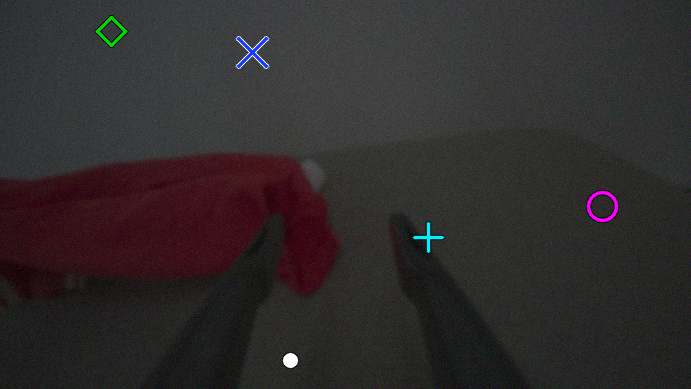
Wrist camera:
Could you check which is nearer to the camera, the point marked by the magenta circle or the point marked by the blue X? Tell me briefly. The point marked by the magenta circle.
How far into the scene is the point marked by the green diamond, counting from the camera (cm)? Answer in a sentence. It's about 52.0 centimetres away.
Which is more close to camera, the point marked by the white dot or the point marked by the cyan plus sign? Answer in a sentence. The point marked by the white dot is the nearer one.
